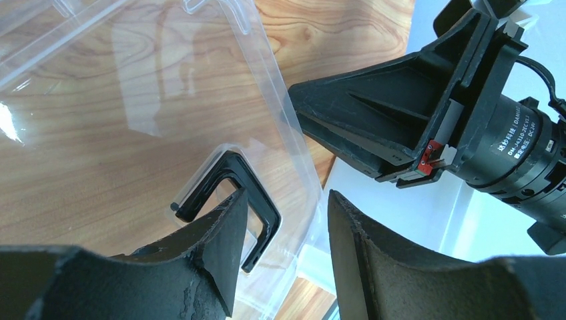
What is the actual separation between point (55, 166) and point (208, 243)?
6.4 cm

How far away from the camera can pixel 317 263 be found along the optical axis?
26.5 centimetres

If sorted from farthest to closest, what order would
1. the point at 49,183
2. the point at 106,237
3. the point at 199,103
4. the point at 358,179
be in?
1. the point at 358,179
2. the point at 199,103
3. the point at 106,237
4. the point at 49,183

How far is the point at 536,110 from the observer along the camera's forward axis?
0.563ft

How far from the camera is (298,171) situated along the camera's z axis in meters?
0.238

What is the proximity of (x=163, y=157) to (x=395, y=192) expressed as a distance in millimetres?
190

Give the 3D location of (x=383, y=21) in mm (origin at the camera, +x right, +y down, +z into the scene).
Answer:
(102, -151, 305)

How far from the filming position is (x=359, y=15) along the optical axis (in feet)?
0.833

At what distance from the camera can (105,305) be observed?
3.9cm

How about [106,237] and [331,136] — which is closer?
[106,237]

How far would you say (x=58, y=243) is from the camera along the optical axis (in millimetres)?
104

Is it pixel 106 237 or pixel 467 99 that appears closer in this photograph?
pixel 106 237

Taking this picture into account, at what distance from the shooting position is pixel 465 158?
0.148 metres

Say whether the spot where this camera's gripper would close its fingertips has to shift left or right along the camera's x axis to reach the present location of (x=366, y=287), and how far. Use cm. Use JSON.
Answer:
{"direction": "right", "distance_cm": 2.2}

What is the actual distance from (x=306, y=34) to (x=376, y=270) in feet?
0.565

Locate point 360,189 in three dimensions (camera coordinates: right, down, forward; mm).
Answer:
(66, 24, 265)

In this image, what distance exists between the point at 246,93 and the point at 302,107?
33 millimetres

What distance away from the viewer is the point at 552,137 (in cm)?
16.1

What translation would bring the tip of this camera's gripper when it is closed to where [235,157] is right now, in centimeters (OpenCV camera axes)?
(-2.8, -2.0, 0.9)

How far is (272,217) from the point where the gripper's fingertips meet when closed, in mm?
41

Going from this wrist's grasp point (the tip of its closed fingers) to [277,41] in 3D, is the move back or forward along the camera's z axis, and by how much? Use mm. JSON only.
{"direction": "forward", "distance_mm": 25}

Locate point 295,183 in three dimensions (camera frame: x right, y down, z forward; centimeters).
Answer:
(0.6, 1.7, 24.0)

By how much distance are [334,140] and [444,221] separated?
11.1cm

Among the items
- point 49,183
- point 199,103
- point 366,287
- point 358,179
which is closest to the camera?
point 366,287

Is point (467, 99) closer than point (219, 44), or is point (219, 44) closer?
point (219, 44)

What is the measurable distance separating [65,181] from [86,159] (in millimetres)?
10

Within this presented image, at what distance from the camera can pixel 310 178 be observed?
0.853ft
